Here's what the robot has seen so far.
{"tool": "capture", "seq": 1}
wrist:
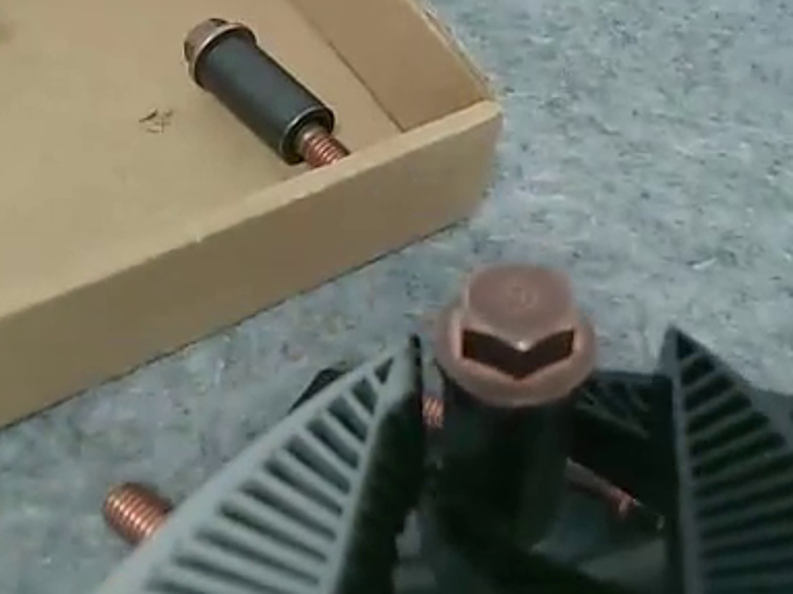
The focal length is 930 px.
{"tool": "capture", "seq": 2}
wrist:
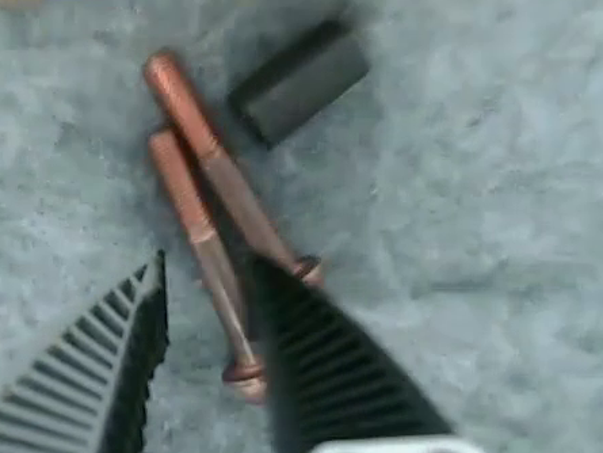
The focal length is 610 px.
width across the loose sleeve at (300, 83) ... 1.7 centimeters
